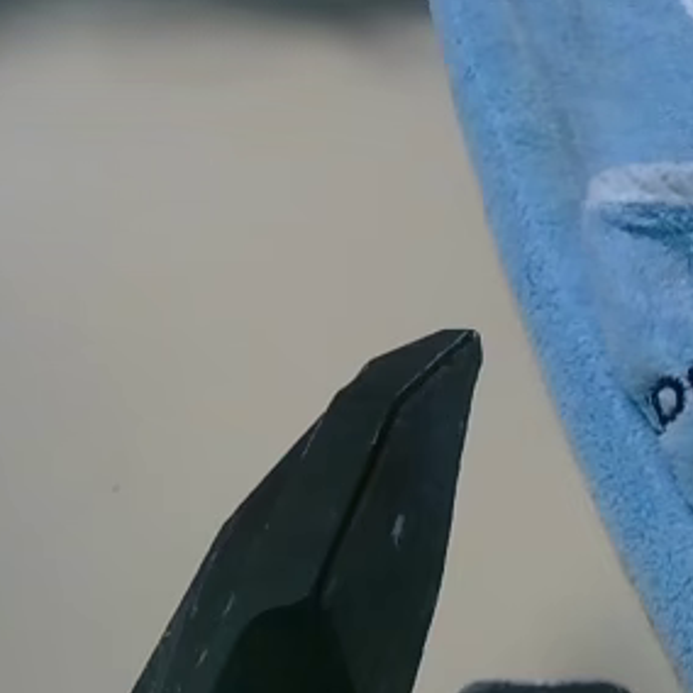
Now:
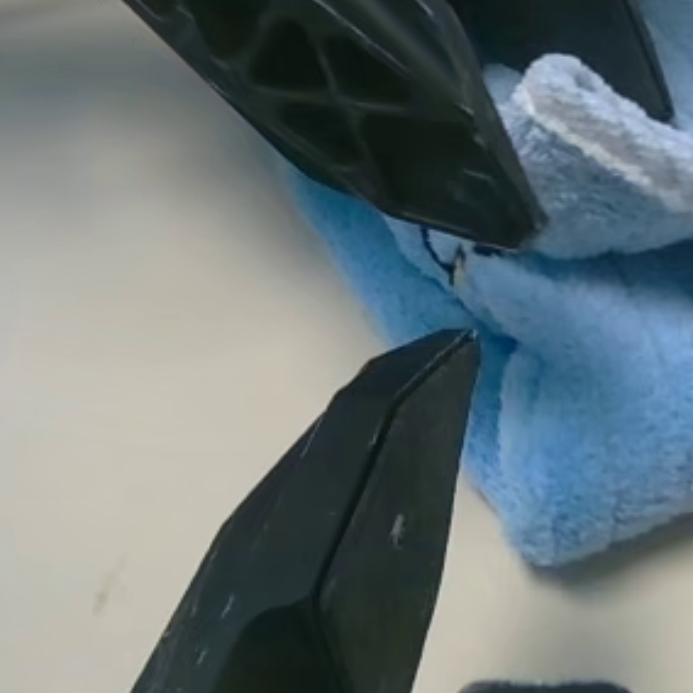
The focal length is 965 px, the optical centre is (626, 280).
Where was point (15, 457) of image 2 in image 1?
hidden
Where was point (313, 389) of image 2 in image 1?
[530, 554]
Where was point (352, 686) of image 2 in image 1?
on the gripper
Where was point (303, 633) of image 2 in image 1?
on the gripper
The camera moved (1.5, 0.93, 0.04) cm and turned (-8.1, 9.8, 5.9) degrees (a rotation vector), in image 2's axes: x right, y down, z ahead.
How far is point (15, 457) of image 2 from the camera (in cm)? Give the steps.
Match in image 1: hidden, so can't triangulate
Depth by eye ≈ 17.8 cm
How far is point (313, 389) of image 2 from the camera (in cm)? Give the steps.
Match in image 1: (530, 554)
Lens distortion: small
Corrected for the turn = (530, 554) rotated by (8.1, -9.8, -5.9) degrees = (387, 434)
Disparity in x = 387 − 313 = 74 px
Pixels from centre = 387 − 626 = -239 px
Depth = (focal length × move right − pixels from centre × move ahead) ÷ disparity = (965 × 1.5 − (-239) × 0.04) ÷ 74 = (1447.5 − (-9.56)) ÷ 74 = 1457.06 ÷ 74 = 19.7 cm
